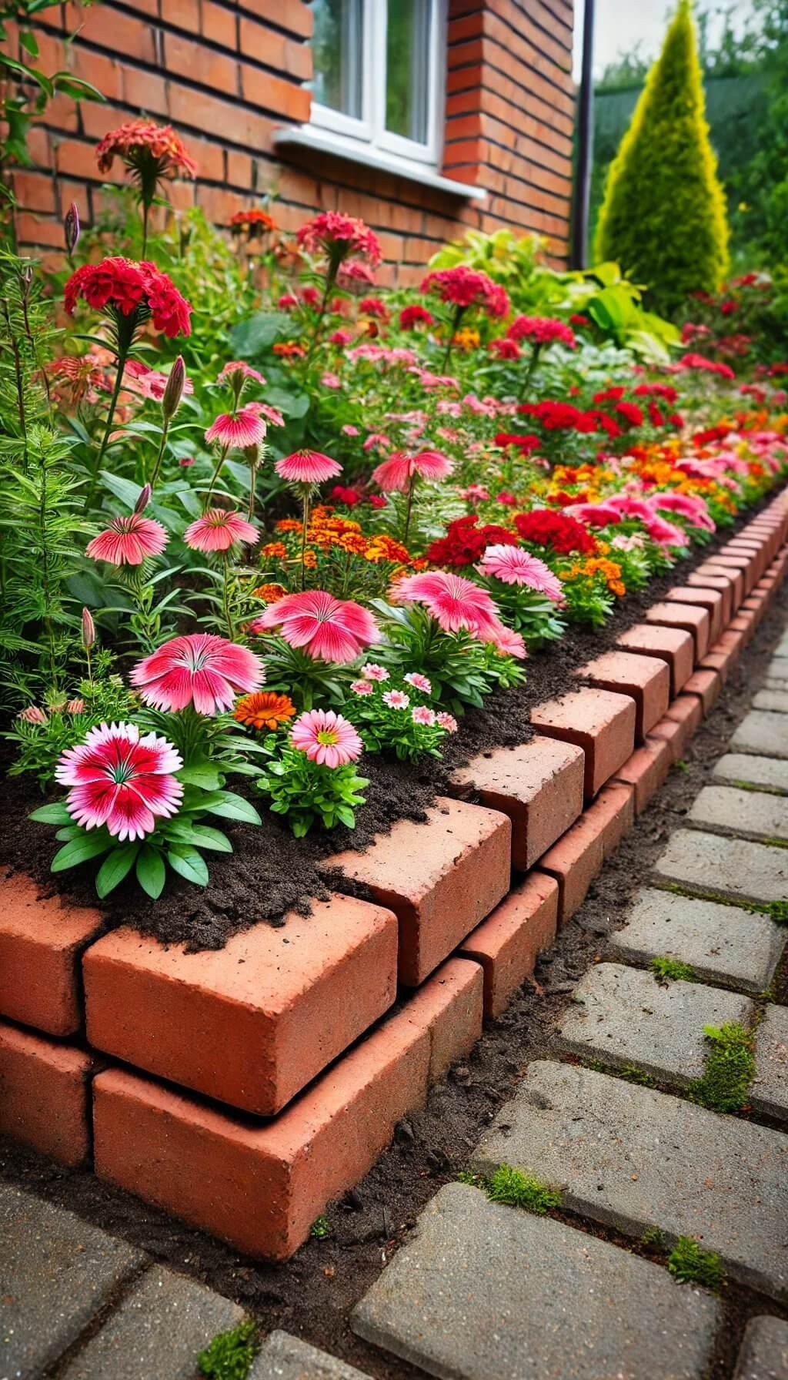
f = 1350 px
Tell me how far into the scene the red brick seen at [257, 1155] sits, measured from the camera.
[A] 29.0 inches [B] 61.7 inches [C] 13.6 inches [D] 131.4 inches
A
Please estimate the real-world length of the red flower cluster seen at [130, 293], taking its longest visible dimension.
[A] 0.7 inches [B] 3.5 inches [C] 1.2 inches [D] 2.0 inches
B
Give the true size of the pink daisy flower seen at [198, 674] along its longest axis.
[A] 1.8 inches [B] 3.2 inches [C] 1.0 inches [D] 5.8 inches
B
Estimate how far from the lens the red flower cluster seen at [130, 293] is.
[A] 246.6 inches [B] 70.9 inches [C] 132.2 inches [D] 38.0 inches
D
